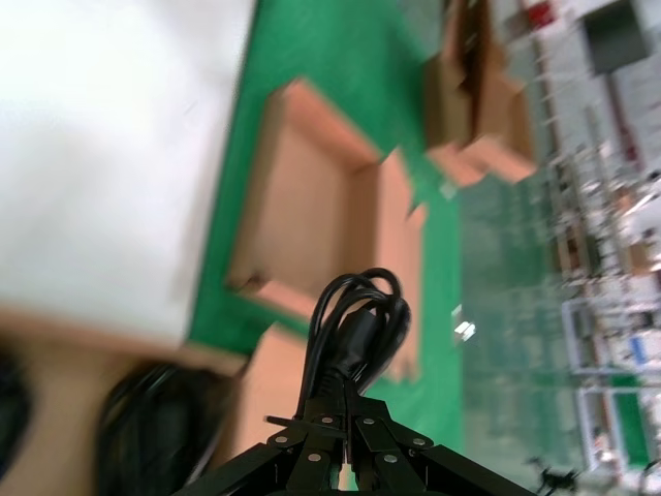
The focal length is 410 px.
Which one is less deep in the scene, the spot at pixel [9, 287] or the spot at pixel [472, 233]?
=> spot at pixel [9, 287]
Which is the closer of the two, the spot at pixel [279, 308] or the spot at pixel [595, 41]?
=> spot at pixel [279, 308]
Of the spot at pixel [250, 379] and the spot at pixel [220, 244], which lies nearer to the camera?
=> spot at pixel [250, 379]
